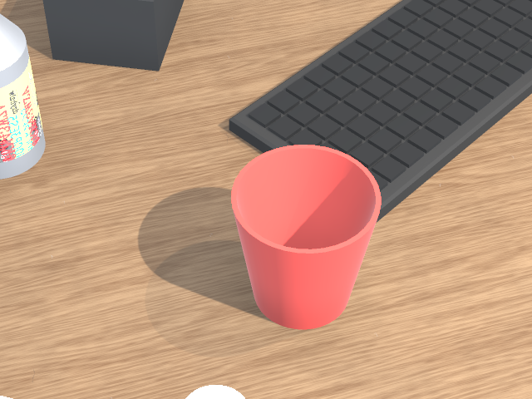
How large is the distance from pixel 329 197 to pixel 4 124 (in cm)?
21.7

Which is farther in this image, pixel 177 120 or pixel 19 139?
pixel 177 120

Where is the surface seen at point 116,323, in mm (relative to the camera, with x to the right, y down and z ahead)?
(-89, 74, 659)

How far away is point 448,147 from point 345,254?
179 mm

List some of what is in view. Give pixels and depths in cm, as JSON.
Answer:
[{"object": "keyboard", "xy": [404, 90], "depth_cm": 78.1}]

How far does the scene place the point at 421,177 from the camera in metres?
0.731

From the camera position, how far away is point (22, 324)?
658 mm

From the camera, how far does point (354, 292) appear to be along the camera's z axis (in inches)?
26.63

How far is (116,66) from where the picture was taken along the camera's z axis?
2.692ft

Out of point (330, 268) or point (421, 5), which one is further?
point (421, 5)

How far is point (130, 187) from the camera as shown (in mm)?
736

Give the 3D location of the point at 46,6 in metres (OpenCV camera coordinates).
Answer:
(-0.157, -0.138, 0.790)

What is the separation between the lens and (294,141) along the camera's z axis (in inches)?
29.26

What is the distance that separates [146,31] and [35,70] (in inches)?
3.65

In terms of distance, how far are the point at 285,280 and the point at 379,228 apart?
12.0 cm

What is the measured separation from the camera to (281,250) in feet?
1.934

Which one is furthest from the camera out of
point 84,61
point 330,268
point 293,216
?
point 84,61

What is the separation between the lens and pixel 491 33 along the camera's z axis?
2.707 ft
